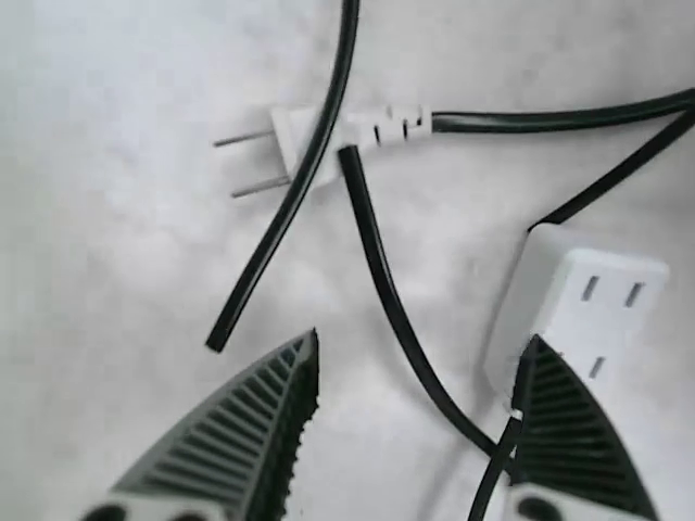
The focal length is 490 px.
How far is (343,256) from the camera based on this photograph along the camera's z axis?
12.9 centimetres

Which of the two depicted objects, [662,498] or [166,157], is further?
[662,498]

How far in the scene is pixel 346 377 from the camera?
14.4 centimetres

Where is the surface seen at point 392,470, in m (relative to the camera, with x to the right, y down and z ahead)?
(0.018, 0.069, 0.159)

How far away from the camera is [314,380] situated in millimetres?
118

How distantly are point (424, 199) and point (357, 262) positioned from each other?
24 millimetres

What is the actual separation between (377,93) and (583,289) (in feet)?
0.237

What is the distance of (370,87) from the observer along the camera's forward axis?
0.372 ft

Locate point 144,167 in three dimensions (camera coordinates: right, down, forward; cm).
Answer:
(-4.7, -2.1, 12.1)

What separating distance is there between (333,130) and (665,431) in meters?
0.139

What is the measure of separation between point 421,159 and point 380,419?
0.262ft

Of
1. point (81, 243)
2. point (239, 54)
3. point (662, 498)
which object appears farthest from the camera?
point (662, 498)

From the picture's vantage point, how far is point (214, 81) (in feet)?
0.367

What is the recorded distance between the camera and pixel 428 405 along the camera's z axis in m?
0.150

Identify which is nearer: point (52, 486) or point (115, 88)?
point (115, 88)

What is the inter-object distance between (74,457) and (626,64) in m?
0.193

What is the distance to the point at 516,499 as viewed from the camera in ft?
0.254

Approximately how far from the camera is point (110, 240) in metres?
0.129

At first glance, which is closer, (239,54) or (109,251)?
(239,54)

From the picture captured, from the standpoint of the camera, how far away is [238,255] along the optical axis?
130 mm

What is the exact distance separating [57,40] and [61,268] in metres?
0.058

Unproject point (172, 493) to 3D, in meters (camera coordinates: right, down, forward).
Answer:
(-0.027, 0.039, 0.080)

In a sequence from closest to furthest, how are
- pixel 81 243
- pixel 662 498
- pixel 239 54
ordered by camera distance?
pixel 239 54 → pixel 81 243 → pixel 662 498
